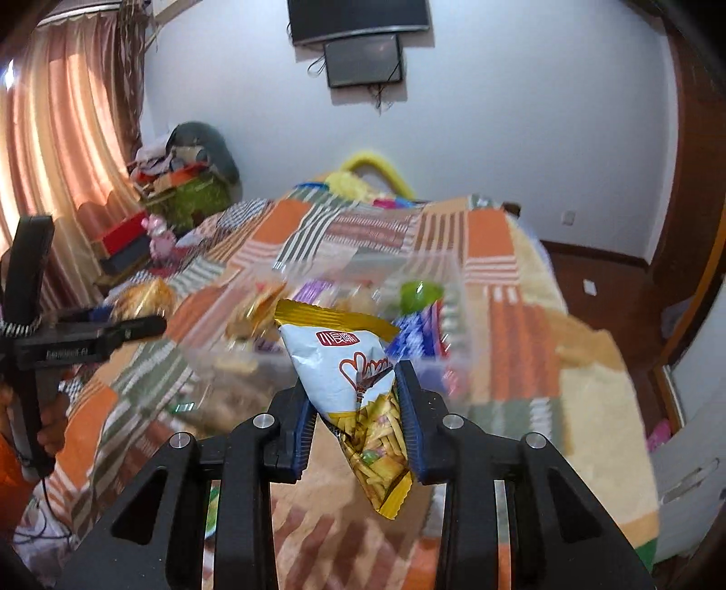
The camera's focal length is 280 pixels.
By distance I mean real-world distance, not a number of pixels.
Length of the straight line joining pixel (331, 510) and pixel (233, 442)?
0.137 meters
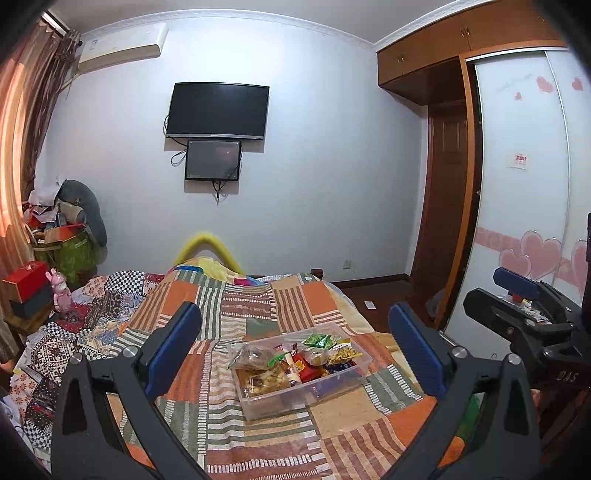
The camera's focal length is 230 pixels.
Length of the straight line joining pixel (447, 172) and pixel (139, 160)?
2.647 meters
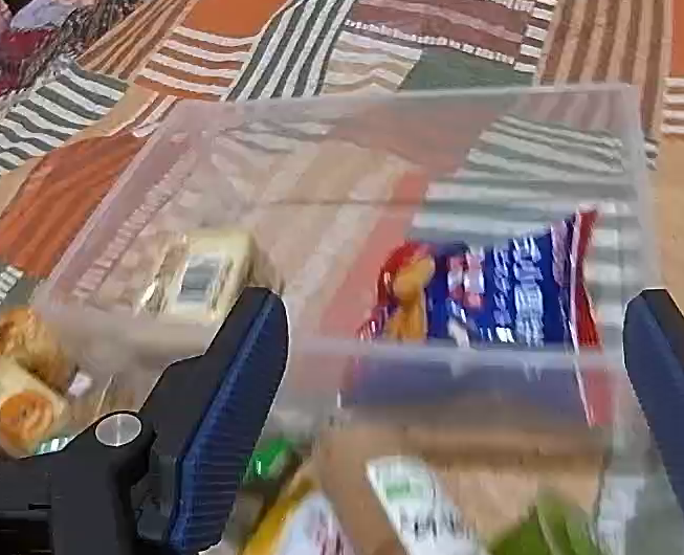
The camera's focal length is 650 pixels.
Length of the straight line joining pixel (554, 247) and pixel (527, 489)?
0.097 meters
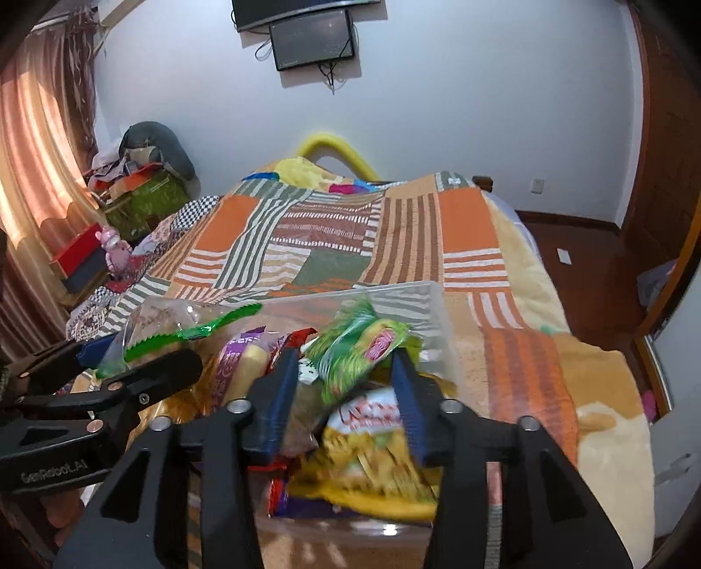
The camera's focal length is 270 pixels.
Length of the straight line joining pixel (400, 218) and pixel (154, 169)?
1.554 meters
